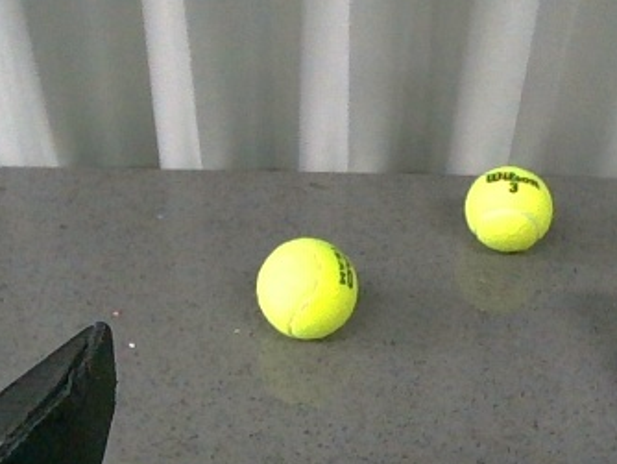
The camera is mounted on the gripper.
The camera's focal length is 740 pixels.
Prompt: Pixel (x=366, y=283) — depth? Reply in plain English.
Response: 56 cm, roughly.

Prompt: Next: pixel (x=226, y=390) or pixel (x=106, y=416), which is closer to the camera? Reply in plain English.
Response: pixel (x=106, y=416)

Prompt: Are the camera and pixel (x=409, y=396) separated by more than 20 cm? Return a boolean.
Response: true

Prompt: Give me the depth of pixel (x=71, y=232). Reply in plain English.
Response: Estimated at 61 cm.

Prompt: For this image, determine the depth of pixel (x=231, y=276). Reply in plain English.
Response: That's 56 cm.

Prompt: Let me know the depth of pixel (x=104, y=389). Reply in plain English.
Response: About 10 cm from the camera.

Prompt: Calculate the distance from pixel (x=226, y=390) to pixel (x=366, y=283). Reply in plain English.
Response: Approximately 15 cm.

